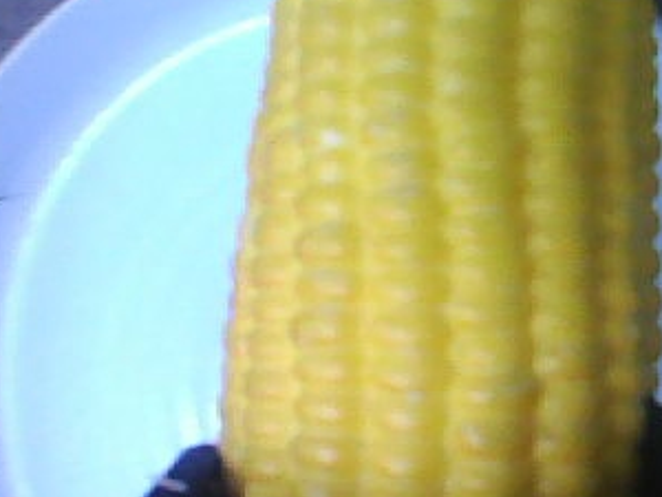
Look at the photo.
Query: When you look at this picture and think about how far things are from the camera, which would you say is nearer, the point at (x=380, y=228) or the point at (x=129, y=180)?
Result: That would be the point at (x=380, y=228).
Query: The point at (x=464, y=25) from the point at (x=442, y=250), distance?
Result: Somewhere around 0.021 metres.
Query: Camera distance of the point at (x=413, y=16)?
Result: That's 0.101 metres.
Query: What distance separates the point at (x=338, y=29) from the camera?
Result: Maybe 0.106 metres.
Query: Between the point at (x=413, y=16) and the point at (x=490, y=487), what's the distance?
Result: approx 0.044 metres
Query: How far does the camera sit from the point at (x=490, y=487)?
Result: 0.096 metres, roughly.
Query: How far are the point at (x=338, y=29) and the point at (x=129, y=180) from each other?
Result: roughly 0.132 metres
